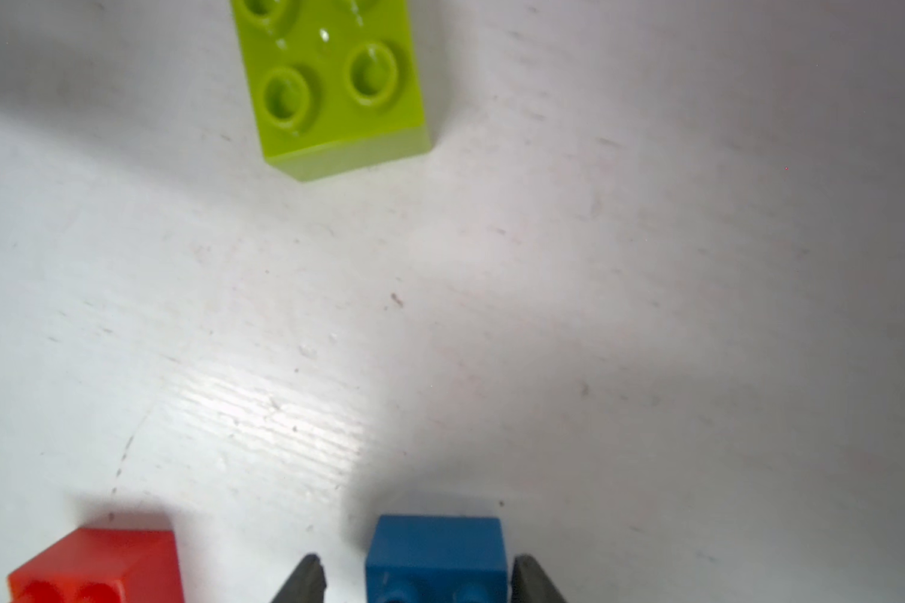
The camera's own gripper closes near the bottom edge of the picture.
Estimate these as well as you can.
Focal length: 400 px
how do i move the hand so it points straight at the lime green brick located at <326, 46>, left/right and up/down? Slide 16 mm to the left and 102 mm up.
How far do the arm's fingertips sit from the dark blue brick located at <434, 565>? 11 mm, roughly.
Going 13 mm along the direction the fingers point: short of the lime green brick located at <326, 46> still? yep
